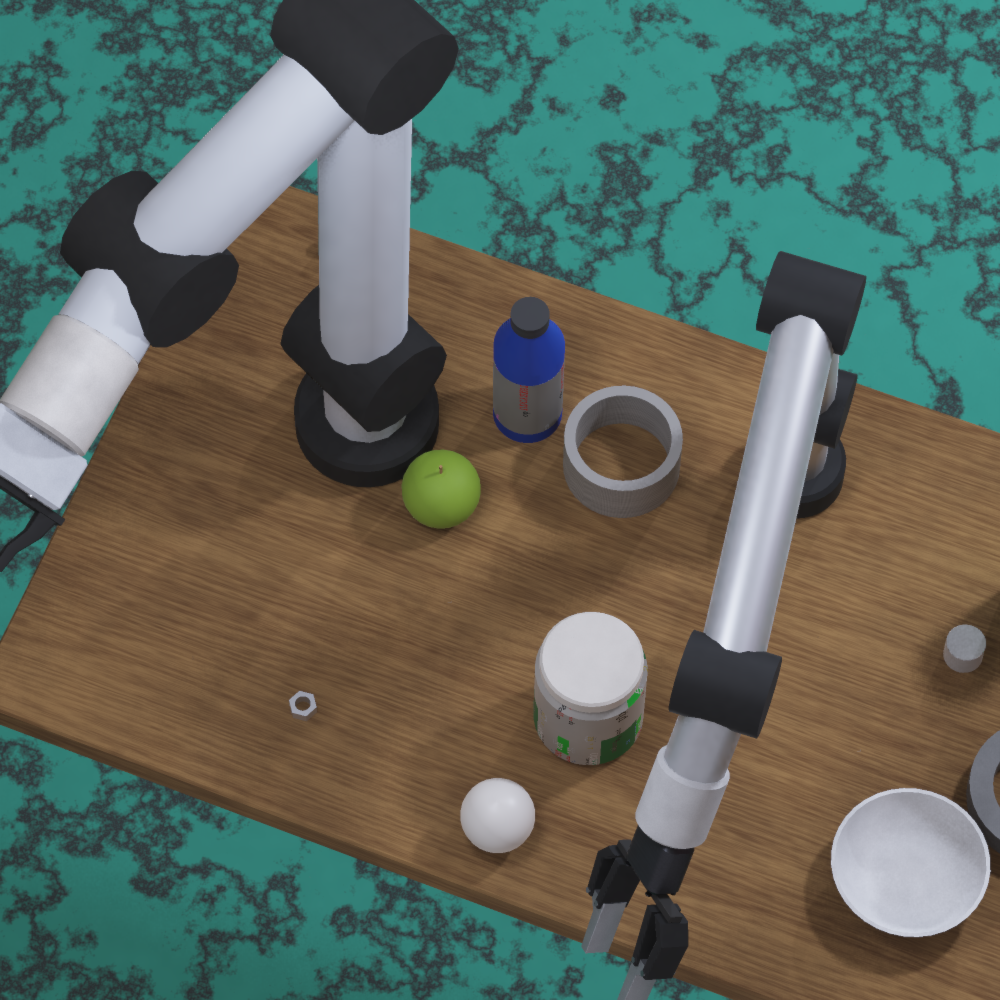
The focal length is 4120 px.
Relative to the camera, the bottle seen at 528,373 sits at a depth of 3.20 metres.
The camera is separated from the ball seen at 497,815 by 3.10 metres.
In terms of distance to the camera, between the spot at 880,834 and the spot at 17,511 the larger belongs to the spot at 17,511.
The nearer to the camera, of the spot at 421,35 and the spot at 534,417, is the spot at 421,35.
